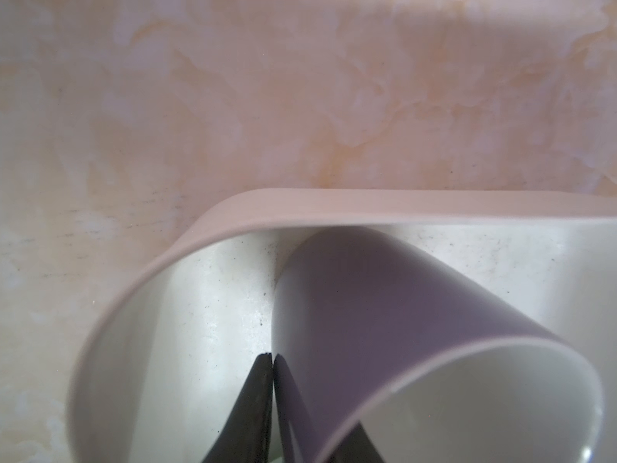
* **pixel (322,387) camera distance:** 6.8cm
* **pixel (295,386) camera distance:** 7.4cm
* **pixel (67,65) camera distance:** 9.3cm
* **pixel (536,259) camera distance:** 18.2cm
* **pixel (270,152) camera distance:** 12.2cm
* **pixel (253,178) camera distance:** 12.4cm
